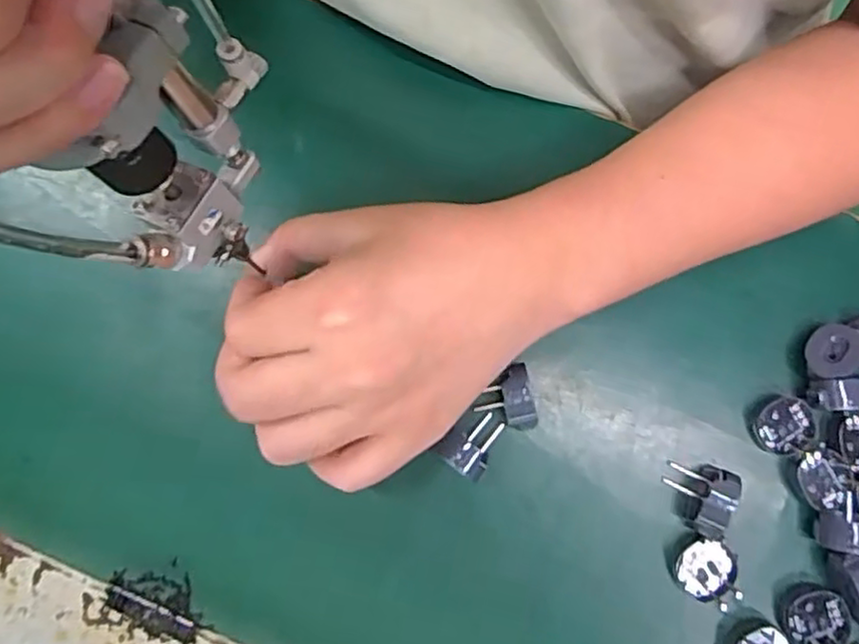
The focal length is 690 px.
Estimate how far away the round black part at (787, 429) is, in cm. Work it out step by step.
Edge pixels: (749, 425), (817, 425)
Actual size ≈ 3.2 cm
Apparent size = 817 - 749 = 68 px
Depth = focal length × actual size / apparent size = 690 × 3.2 / 68 = 32.5 cm
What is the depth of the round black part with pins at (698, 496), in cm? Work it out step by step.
Edge pixels: (664, 483), (742, 484)
Actual size ≈ 3.6 cm
Apparent size = √((742 - 664)² + (484 - 483)²) = 78 px
Depth = focal length × actual size / apparent size = 690 × 3.6 / 78 = 31.8 cm
